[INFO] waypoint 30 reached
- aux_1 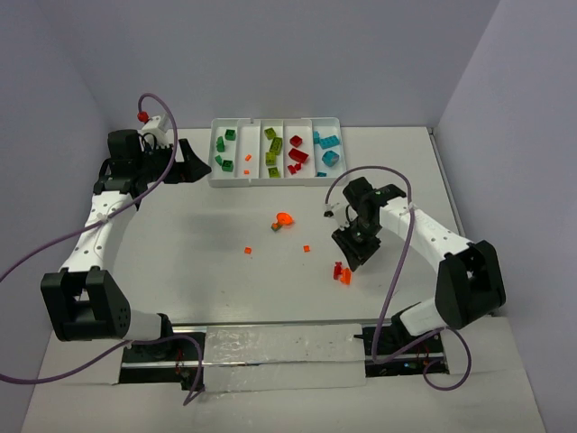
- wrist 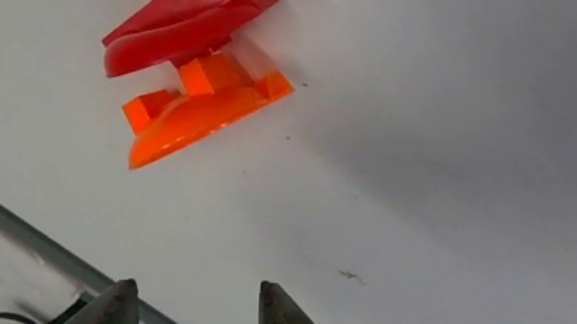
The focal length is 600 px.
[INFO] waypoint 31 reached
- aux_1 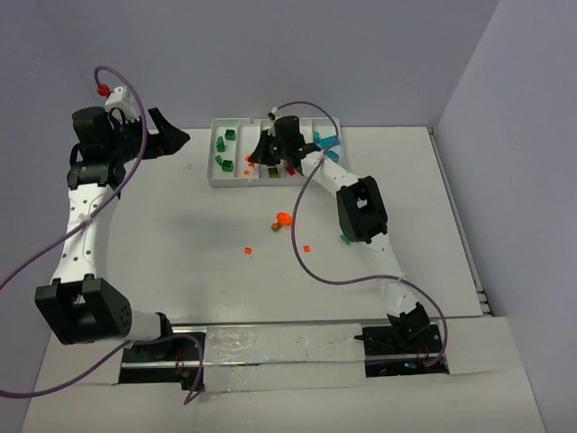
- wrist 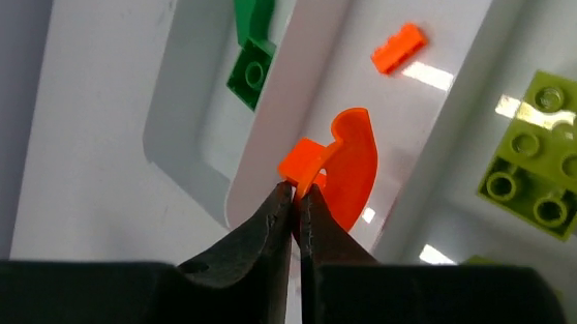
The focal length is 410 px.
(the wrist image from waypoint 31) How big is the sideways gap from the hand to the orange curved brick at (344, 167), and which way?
right: 1.7 centimeters
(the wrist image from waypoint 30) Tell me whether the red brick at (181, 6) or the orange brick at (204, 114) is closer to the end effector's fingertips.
the orange brick
